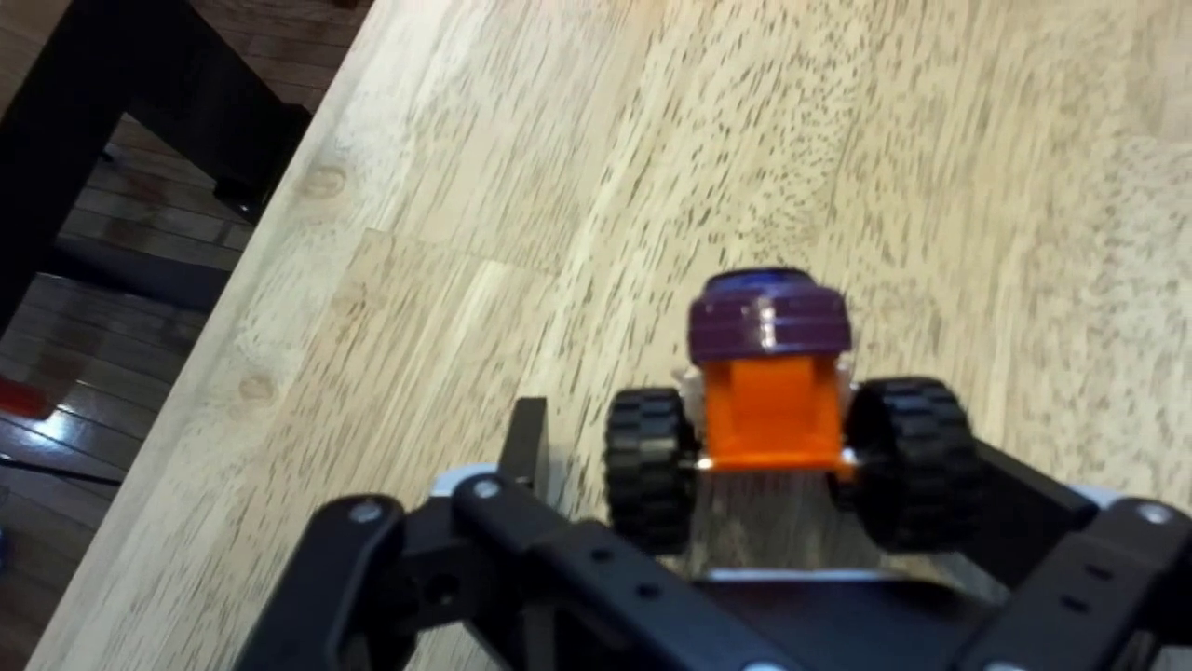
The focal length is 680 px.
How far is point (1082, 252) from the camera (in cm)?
15.9
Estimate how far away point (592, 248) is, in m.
0.185
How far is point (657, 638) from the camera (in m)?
0.075
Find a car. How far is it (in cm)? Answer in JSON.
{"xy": [759, 416], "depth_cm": 10.3}
